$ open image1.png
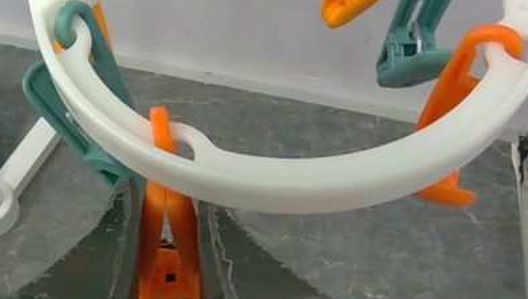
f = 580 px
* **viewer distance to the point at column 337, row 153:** 26.4 inches.
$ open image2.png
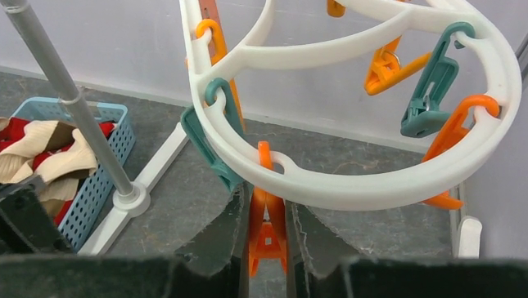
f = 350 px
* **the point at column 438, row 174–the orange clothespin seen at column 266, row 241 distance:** 2.4 inches.
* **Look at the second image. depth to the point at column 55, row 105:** 27.3 inches.
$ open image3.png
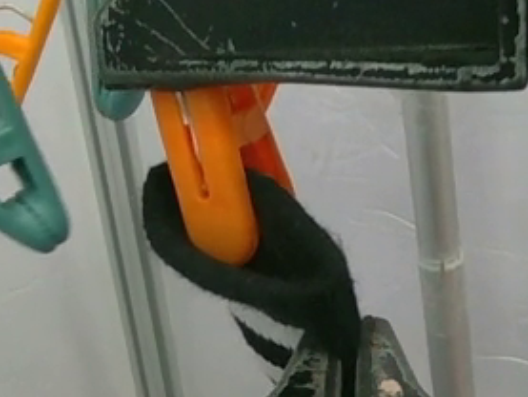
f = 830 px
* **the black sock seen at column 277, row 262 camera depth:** 5.8 inches.
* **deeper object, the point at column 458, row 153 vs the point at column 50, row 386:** The point at column 50, row 386.
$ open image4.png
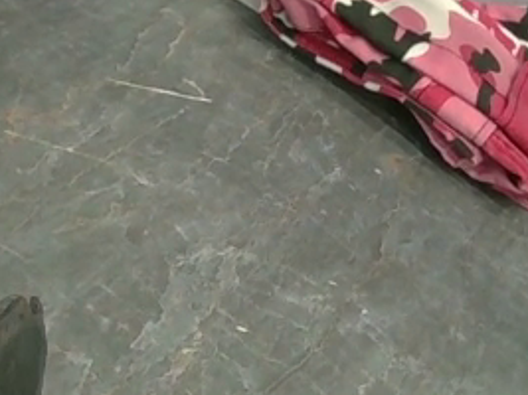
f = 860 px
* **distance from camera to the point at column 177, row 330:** 16.6 inches.
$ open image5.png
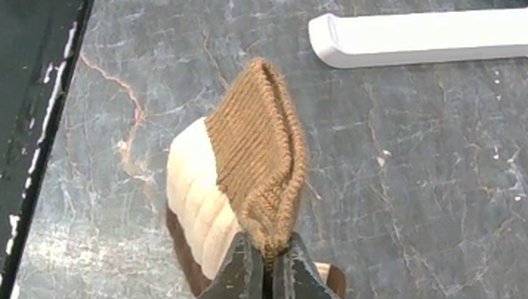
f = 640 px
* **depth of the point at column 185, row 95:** 16.9 inches.
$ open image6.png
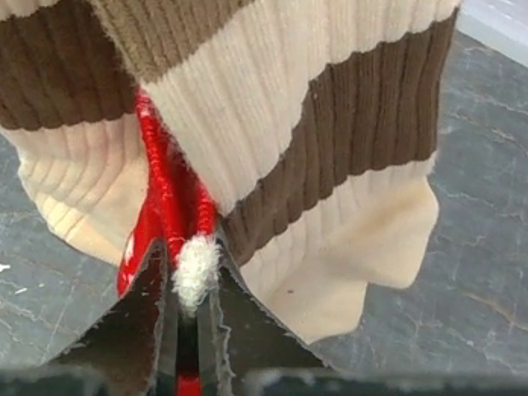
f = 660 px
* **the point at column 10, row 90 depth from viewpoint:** 5.2 inches.
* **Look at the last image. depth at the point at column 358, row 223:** 6.6 inches.
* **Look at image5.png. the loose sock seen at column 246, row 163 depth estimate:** 6.0 inches.
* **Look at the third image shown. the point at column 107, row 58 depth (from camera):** 6.0 inches.
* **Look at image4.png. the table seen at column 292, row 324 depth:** 17.8 inches.
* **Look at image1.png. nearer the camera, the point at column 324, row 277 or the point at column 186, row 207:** The point at column 186, row 207.
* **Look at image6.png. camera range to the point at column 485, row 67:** 19.8 inches.
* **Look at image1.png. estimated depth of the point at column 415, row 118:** 27.9 inches.
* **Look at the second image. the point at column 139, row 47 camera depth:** 28.6 inches.
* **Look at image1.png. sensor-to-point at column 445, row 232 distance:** 24.3 inches.
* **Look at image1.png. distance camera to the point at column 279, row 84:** 28.5 inches.
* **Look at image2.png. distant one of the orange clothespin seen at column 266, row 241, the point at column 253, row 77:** The point at column 253, row 77.
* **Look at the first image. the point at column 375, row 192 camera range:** 4.4 inches.
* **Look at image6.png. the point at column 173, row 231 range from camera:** 4.7 inches.
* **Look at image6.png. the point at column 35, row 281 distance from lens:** 16.2 inches.
